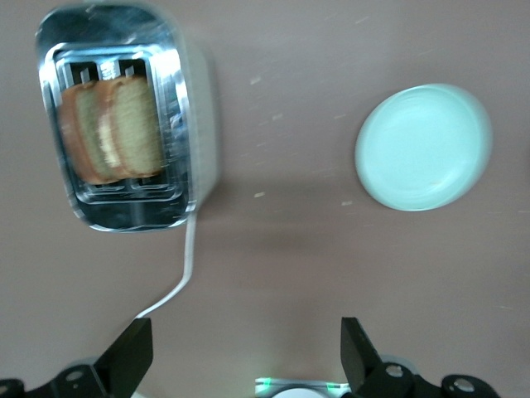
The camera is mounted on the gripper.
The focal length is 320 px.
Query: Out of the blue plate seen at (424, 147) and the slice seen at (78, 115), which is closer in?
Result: slice
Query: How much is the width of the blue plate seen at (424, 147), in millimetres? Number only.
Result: 227
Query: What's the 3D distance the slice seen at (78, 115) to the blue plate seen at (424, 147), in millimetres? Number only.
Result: 490
